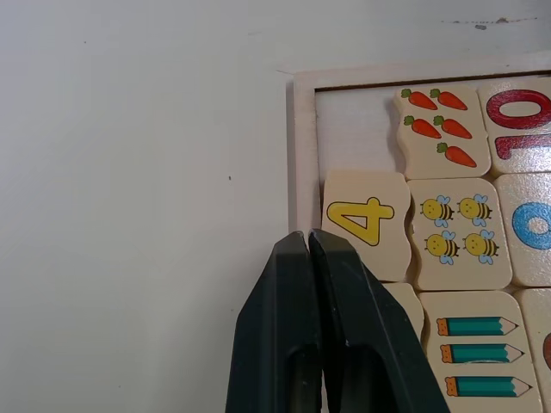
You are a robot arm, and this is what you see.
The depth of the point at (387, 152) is 118mm.
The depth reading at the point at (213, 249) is 117mm.
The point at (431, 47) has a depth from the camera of 132mm.
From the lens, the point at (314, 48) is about 138mm away.
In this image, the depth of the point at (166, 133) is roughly 134mm.
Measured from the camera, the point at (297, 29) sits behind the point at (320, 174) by 22mm.
